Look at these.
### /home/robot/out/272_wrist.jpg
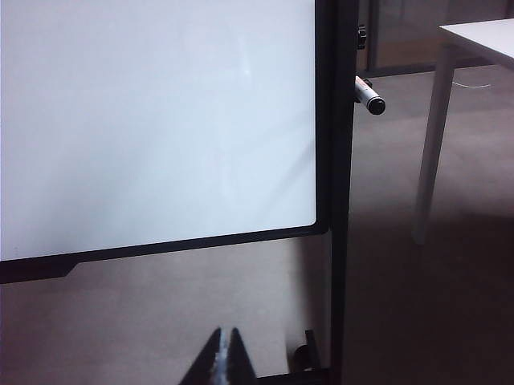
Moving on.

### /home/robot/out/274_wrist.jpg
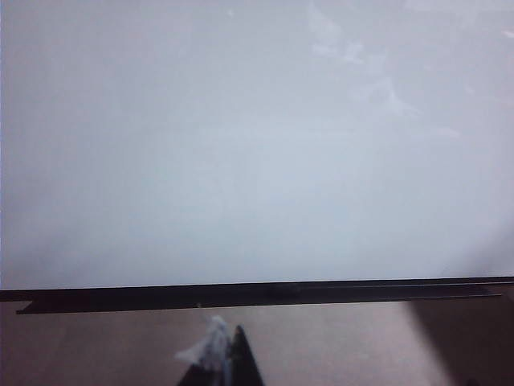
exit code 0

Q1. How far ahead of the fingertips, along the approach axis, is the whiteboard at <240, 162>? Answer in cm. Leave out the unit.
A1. 31.3

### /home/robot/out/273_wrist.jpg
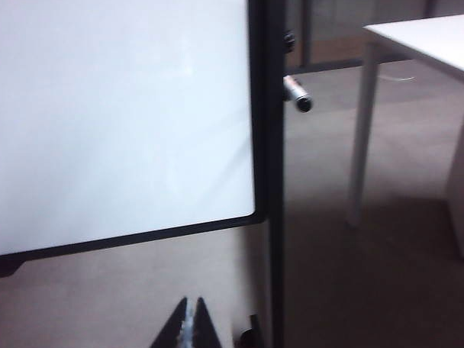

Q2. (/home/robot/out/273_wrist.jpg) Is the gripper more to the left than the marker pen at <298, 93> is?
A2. yes

